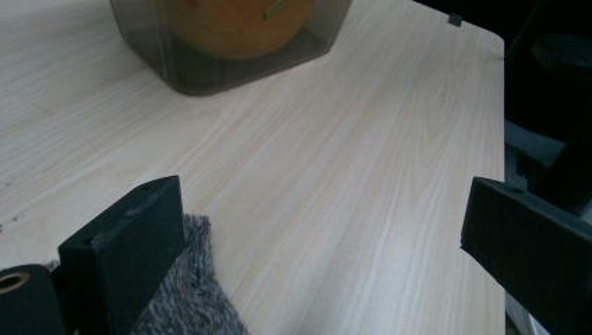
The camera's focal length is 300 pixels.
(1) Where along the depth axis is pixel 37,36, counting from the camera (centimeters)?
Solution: 26 cm.
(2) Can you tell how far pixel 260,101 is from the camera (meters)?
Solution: 0.26 m.
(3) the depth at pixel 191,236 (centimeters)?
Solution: 16 cm.
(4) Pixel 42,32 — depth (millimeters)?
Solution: 266 mm.
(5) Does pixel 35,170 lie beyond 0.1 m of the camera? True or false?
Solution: True.
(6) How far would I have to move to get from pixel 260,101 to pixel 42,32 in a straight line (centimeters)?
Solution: 20 cm.
